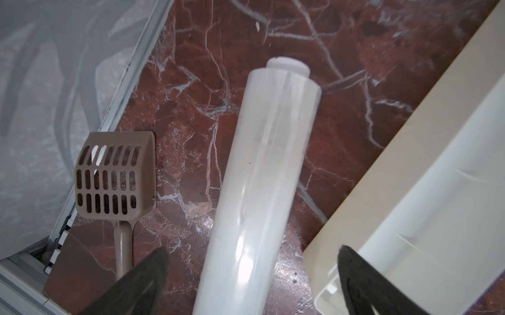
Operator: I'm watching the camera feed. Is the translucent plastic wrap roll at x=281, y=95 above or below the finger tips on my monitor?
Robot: Above
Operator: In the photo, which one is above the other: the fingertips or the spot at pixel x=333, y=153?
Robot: The spot at pixel x=333, y=153
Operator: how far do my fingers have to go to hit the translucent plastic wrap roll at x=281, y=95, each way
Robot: Right 0.9 inches; up 2.6 inches; forward 3.1 inches
